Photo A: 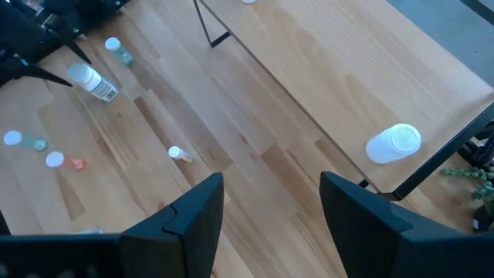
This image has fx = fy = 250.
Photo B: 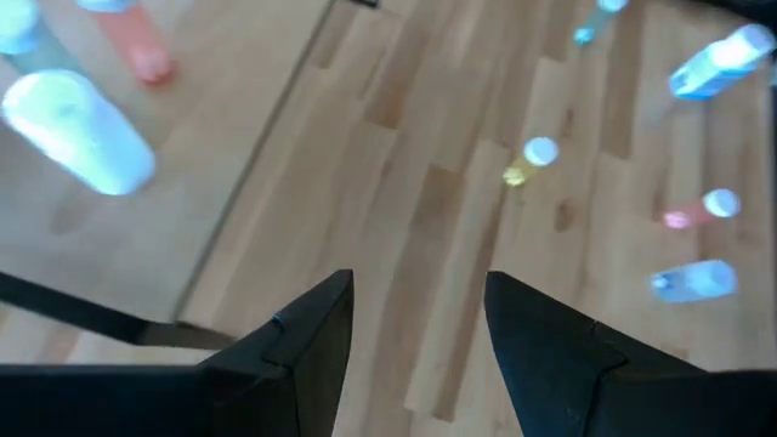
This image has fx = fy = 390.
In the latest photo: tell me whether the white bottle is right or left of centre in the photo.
left

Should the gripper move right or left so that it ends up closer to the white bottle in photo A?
right

